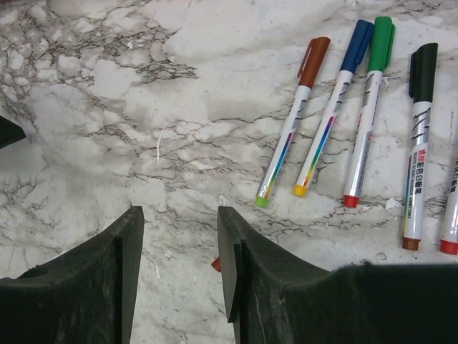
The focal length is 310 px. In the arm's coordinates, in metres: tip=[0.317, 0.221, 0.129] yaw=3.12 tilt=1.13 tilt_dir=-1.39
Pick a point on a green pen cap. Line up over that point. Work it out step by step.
Green pen cap: pixel (381, 43)
Where the gripper would land: (241, 223)
Error right in the image ≈ 0.114 m
Error up in the image ≈ 0.123 m
Image right, in the arm's axes = (cos(yaw), sin(yaw)) = (cos(3.12), sin(3.12)) = (-1.000, 0.022)
Image up, in the arm's axes = (-sin(yaw), cos(yaw)) = (-0.022, -1.000)
Move = error right · image right + error up · image up = 0.114 · (-1.000, 0.022) + 0.123 · (-0.022, -1.000) = (-0.117, -0.120) m
New position = tip + move = (0.317, 0.221) + (-0.117, -0.120) = (0.200, 0.101) m
Distance to move = √((-0.117)² + (-0.120)²) = 0.168 m
Lined up to begin with (within 0.02 m)? 0.168 ≥ 0.02, so no
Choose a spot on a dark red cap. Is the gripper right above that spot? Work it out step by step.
Dark red cap: pixel (350, 200)
Where the gripper would land: (241, 223)
Error right in the image ≈ 0.082 m
Error up in the image ≈ 0.013 m
Image right, in the arm's axes = (cos(yaw), sin(yaw)) = (cos(3.12), sin(3.12)) = (-1.000, 0.022)
Image up, in the arm's axes = (-sin(yaw), cos(yaw)) = (-0.022, -1.000)
Move = error right · image right + error up · image up = 0.082 · (-1.000, 0.022) + 0.013 · (-0.022, -1.000) = (-0.082, -0.011) m
New position = tip + move = (0.317, 0.221) + (-0.082, -0.011) = (0.235, 0.210) m
Distance to move = √((-0.082)² + (-0.011)²) = 0.083 m
Lined up (within 0.02 m)? 0.083 ≥ 0.02, so no
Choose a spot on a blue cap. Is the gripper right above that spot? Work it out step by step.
Blue cap: pixel (364, 28)
Where the gripper would land: (241, 223)
Error right in the image ≈ 0.105 m
Error up in the image ≈ 0.139 m
Image right, in the arm's axes = (cos(yaw), sin(yaw)) = (cos(3.12), sin(3.12)) = (-1.000, 0.022)
Image up, in the arm's axes = (-sin(yaw), cos(yaw)) = (-0.022, -1.000)
Move = error right · image right + error up · image up = 0.105 · (-1.000, 0.022) + 0.139 · (-0.022, -1.000) = (-0.108, -0.137) m
New position = tip + move = (0.317, 0.221) + (-0.108, -0.137) = (0.209, 0.084) m
Distance to move = √((-0.108)² + (-0.137)²) = 0.174 m
Lined up (within 0.02 m)? 0.174 ≥ 0.02, so no
